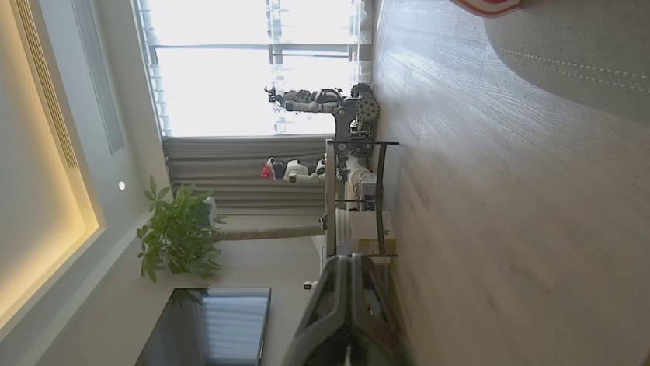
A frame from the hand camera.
<question>Figure out whether the surface at (190, 181) or the surface at (237, 355) is nearer the camera.</question>
<answer>the surface at (237, 355)</answer>
<question>From where the camera stands, is the surface at (106, 138) or the surface at (141, 331) closer?</question>
<answer>the surface at (141, 331)</answer>
<question>Estimate depth: the surface at (327, 76).</question>
<answer>3.91 meters</answer>
<question>How far back from the lens is the surface at (130, 102)?</question>
<answer>4.04 meters</answer>
<question>Find the distance between the surface at (272, 180) and the camera.</question>
<answer>4.18 meters</answer>
<question>How far is the surface at (190, 181) located from the surface at (327, 76)?</question>
<answer>1.87 meters</answer>
